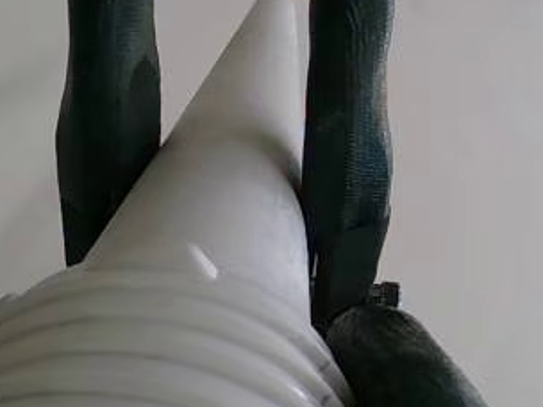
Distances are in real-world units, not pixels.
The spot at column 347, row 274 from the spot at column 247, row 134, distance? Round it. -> 0.03 m
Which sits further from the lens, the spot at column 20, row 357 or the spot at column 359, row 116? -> the spot at column 359, row 116
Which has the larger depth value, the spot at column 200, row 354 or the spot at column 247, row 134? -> the spot at column 247, row 134
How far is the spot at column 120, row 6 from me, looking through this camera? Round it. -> 0.11 m
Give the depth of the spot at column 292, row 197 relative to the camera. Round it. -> 0.11 m
